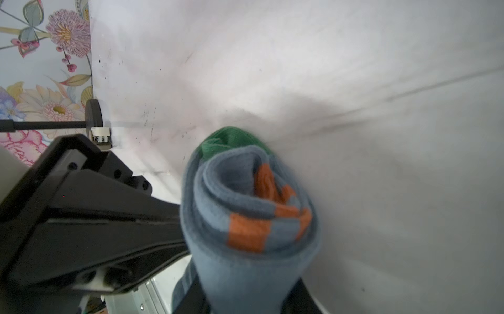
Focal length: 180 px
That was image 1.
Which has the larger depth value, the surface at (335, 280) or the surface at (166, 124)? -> The surface at (166, 124).
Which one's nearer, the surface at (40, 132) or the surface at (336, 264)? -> The surface at (336, 264).
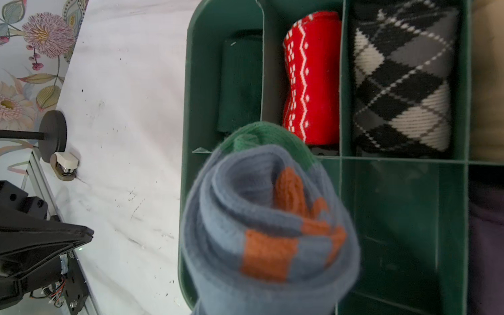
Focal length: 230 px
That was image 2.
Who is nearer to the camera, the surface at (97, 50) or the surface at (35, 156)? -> The surface at (97, 50).
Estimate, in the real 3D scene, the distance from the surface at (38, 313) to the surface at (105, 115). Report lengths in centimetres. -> 50.3 centimetres.
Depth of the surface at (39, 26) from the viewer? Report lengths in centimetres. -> 49.5 centimetres.
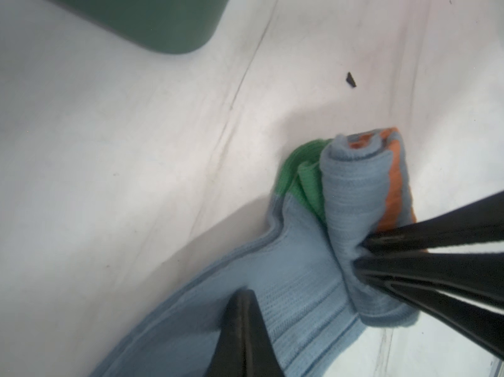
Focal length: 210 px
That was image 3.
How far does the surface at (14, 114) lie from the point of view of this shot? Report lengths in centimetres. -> 7.0 centimetres.
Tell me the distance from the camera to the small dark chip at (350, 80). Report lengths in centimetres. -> 14.1 centimetres.
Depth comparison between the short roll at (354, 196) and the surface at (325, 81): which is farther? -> The surface at (325, 81).
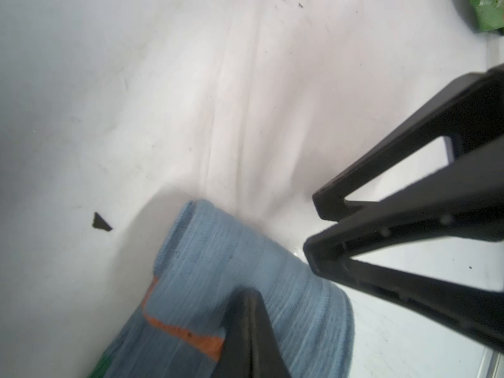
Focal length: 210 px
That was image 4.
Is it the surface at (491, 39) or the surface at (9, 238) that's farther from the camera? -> The surface at (491, 39).
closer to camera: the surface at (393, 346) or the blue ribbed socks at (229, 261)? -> The blue ribbed socks at (229, 261).
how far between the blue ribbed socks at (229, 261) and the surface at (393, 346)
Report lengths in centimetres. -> 13.2 centimetres.
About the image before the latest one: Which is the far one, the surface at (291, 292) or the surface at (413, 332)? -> The surface at (413, 332).
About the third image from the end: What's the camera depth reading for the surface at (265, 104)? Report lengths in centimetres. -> 16.8 centimetres.
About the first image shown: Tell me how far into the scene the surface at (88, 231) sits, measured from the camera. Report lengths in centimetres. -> 7.3 centimetres.
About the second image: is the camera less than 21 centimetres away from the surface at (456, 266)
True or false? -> True.
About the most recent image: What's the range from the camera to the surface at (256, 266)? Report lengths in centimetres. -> 9.4 centimetres.
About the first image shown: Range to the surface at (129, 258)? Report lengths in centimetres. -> 7.8 centimetres.
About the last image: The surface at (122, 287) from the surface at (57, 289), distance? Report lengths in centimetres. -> 2.4 centimetres.
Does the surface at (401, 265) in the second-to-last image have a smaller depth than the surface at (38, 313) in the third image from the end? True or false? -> True.
